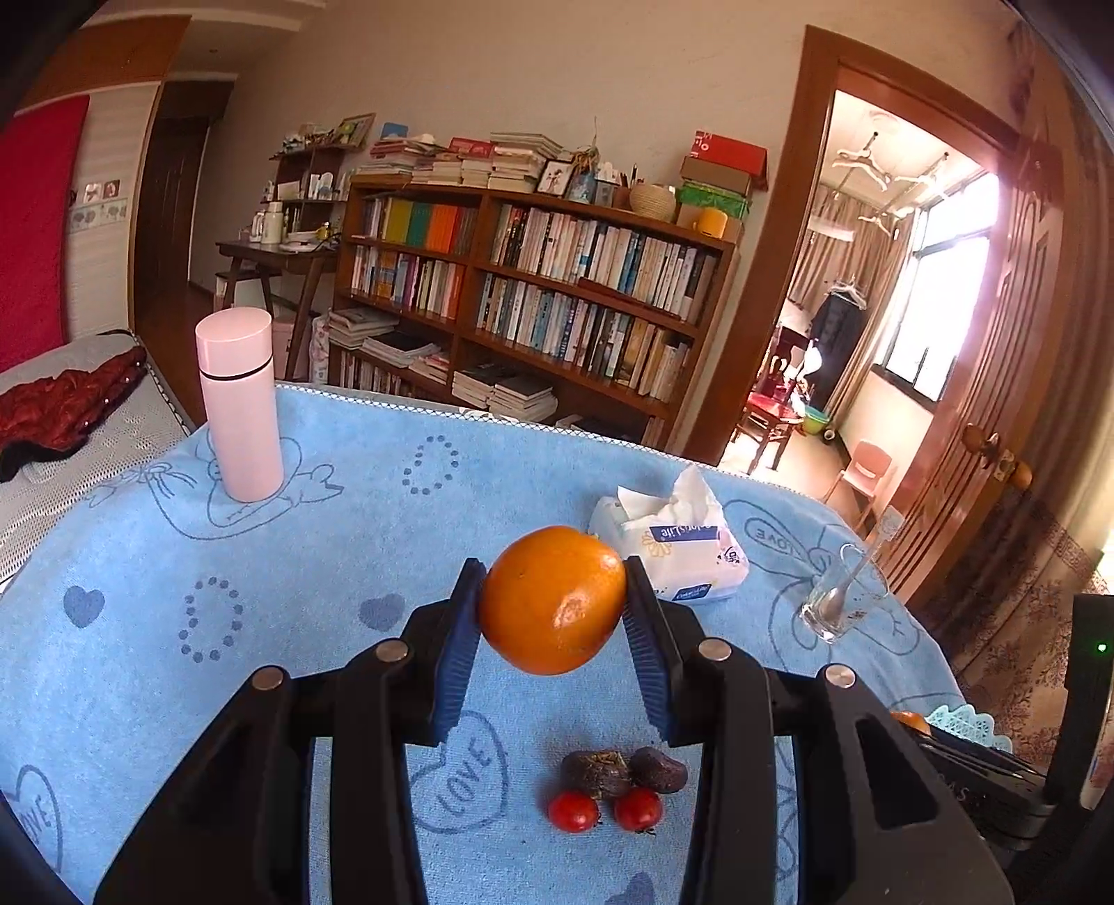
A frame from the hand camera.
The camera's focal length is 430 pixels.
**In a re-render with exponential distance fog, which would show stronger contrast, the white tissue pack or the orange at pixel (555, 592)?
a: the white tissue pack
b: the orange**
b

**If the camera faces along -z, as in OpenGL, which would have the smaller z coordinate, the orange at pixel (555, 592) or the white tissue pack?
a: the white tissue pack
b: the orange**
a

